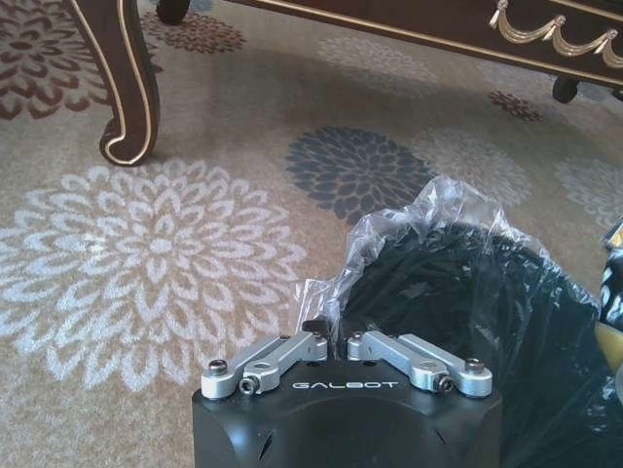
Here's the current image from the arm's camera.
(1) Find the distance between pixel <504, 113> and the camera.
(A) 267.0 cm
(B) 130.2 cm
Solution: (B) 130.2 cm
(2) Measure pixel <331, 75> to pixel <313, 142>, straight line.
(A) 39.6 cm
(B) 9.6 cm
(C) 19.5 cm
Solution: (A) 39.6 cm
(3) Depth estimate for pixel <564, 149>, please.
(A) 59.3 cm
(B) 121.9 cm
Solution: (B) 121.9 cm
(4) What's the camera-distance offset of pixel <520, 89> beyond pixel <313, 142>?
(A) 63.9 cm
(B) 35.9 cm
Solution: (A) 63.9 cm
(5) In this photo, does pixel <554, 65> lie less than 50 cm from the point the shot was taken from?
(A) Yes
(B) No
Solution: (B) No
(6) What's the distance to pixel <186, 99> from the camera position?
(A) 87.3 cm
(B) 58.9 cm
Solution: (A) 87.3 cm
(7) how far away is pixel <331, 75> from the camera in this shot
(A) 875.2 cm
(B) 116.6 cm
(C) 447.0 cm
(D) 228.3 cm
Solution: (B) 116.6 cm
